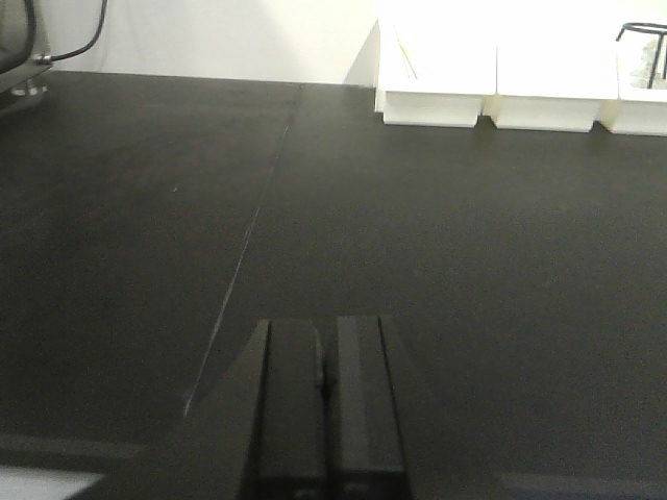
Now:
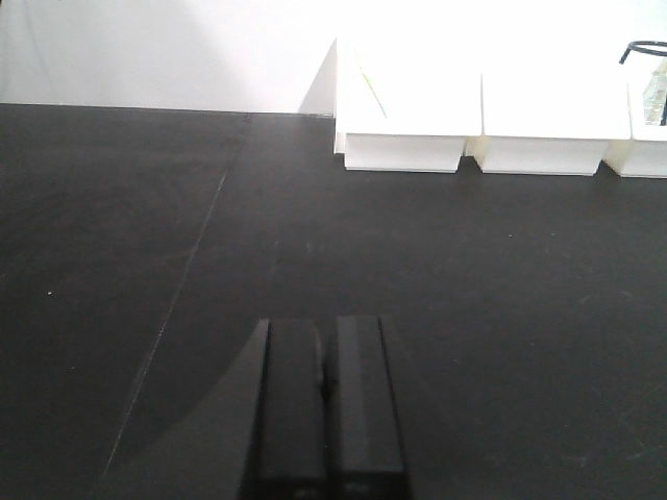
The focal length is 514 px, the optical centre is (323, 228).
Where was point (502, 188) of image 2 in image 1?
[511, 138]
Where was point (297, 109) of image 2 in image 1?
[342, 81]
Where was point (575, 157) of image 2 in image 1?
[573, 115]
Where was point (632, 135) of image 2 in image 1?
[619, 96]
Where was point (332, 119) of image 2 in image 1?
[372, 88]
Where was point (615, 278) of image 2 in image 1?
[590, 194]
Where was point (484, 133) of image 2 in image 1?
[497, 93]
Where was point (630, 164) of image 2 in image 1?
[619, 121]
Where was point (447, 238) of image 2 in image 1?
[463, 167]
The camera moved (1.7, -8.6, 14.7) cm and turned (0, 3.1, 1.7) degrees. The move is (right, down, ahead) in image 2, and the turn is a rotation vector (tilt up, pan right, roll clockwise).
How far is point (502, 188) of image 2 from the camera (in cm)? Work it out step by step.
Same point in image 1: (511, 138)
Lens distortion: small
Without the rotation = (511, 138) rotated by (0, -3.1, -1.7) degrees = (477, 135)
Disparity in y = 135 - 188 = -53 px
Pixels from centre = 135 - 228 = -93 px
Depth = (focal length × move down - pixels from centre × move ahead) / disparity = (514 × (-8.6) - (-93) × 14.7) / (-53) = (-4420.4 - (-1367.1)) / (-53) = -3053.3 / (-53) = 57.6 cm
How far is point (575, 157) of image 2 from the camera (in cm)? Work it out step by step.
Same point in image 1: (573, 115)
Lens distortion: small
Without the rotation = (573, 115) rotated by (0, -3.1, -1.7) degrees = (536, 111)
Disparity in y = 111 - 157 = -46 px
Pixels from centre = 111 - 228 = -117 px
Depth = (focal length × move down - pixels from centre × move ahead) / disparity = (514 × (-8.6) - (-117) × 14.7) / (-46) = (-4420.4 - (-1719.9)) / (-46) = -2700.5 / (-46) = 58.7 cm
